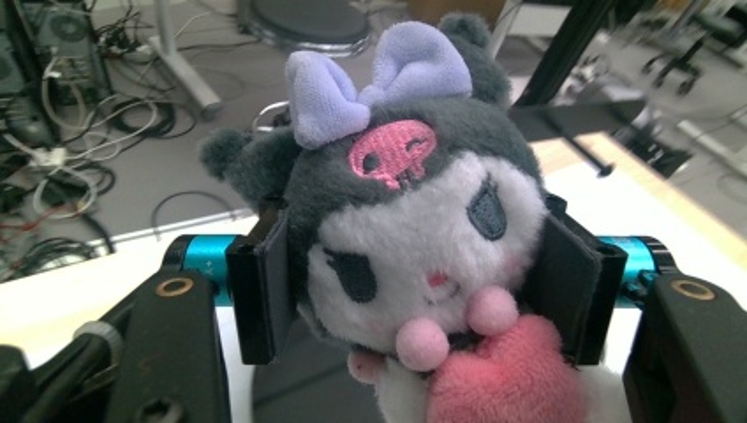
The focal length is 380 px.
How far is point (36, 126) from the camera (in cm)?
106.1
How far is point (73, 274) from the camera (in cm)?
29.1
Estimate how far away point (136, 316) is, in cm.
6.2
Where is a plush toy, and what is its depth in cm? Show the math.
Pixel: (400, 168)
Edges: (293, 277), (545, 207)
Apparent span = √((545 − 293)² + (277 − 207)²) = 262 px
Physical span ≈ 6.1 cm
Distance = focal length × physical span ÷ apparent span = 380 × 6.1 ÷ 262 = 8.8 cm
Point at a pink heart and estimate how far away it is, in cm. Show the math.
Pixel: (510, 383)
Edges: (437, 369), (573, 369)
Apparent span = 573 − 437 = 136 px
Physical span ≈ 2.6 cm
Distance = focal length × physical span ÷ apparent span = 380 × 2.6 ÷ 136 = 7.3 cm
